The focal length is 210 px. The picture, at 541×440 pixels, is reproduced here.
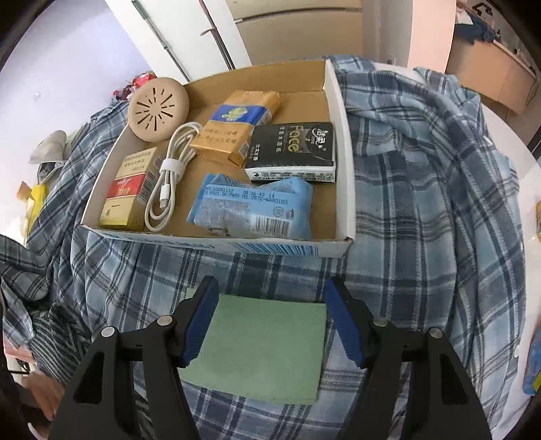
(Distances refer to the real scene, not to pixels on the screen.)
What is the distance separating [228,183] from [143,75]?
307.5cm

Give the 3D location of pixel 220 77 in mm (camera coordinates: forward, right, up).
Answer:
(180, -54, 162)

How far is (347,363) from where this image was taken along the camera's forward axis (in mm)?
100

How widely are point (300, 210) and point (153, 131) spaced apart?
20.2 centimetres

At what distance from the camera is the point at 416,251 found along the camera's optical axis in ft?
0.37

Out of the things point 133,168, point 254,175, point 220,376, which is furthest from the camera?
point 133,168

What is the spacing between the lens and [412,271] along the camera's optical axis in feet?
0.36

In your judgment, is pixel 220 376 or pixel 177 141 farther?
pixel 177 141

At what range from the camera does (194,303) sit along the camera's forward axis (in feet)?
0.29

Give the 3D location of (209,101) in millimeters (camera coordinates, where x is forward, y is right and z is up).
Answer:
(210, -72, 149)

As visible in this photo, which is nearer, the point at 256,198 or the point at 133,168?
the point at 256,198

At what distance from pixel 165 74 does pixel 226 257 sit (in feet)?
5.94

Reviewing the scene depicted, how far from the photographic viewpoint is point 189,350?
6.8 centimetres

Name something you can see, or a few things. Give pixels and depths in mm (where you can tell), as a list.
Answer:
- black packet [294,150]: 135 mm
- round tan disc [157,108]: 188 mm
- tissue pack [252,206]: 119 mm
- green cloth [260,352]: 111 mm
- coiled white cable [168,176]

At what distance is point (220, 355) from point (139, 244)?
0.12 metres

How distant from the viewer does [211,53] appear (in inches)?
41.27

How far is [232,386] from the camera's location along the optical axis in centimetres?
10.2

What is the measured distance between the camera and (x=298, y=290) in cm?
12.6
